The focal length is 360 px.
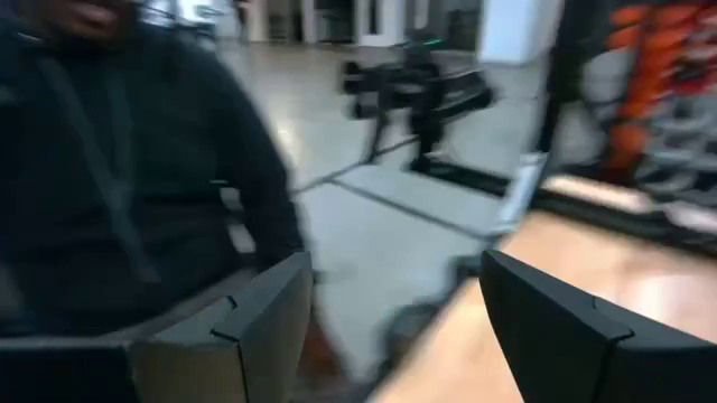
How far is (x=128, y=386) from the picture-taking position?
1.40 inches

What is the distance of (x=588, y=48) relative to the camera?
538 millimetres

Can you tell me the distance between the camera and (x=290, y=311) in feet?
0.271

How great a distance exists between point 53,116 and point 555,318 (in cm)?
52.8

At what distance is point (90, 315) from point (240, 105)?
358 mm

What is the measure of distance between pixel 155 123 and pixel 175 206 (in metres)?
0.117

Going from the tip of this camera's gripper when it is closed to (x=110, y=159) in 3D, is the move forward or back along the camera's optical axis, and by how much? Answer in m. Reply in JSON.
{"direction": "forward", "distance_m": 0.331}

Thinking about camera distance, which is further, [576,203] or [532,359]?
[576,203]

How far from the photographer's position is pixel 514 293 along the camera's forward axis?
0.280 feet

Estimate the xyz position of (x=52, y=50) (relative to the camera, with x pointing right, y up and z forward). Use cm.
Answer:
(-34.1, 16.8, 39.5)

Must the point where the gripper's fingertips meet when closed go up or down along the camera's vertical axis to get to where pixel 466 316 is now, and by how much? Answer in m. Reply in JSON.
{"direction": "down", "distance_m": 0.124}

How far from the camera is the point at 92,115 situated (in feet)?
1.382

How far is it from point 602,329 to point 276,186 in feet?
1.801

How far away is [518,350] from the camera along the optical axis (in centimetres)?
8.5

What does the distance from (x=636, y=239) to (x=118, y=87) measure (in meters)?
0.788

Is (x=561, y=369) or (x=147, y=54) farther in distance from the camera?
(x=147, y=54)

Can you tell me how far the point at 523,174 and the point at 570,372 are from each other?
61.6 cm

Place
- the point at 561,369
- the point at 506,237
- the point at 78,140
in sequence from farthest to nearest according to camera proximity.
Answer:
the point at 506,237, the point at 78,140, the point at 561,369

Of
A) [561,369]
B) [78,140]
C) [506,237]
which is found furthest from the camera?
[506,237]

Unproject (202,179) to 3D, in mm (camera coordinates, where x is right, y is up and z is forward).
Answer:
(-228, 33, 518)

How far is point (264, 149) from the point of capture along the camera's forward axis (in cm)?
56.1

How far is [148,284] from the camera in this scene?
1.674 ft

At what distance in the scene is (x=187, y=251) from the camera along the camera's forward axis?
1.764ft

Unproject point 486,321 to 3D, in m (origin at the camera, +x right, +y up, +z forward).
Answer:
(0.155, -0.147, 0.442)

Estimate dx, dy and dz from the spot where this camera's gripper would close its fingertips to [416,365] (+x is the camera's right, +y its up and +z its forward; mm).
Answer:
(50, -159, 281)

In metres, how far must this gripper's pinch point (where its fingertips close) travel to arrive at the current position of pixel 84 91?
0.474
